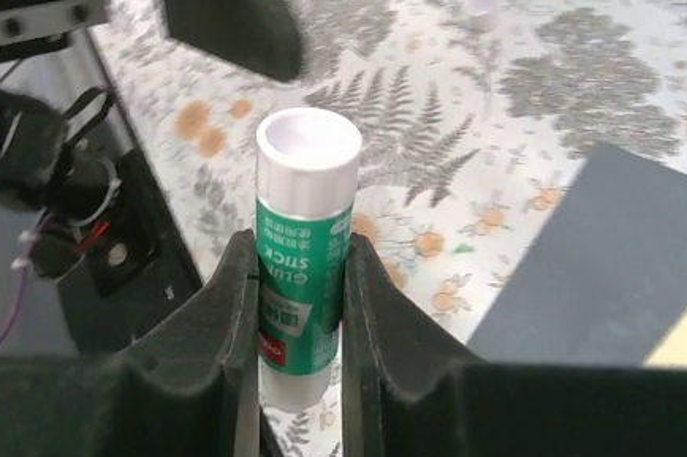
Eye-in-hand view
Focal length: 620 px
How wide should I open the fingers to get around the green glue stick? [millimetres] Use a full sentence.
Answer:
To grasp the green glue stick, the gripper must open about 17 mm.
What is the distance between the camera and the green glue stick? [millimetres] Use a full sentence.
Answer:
The distance from the camera to the green glue stick comes out to 110 mm.
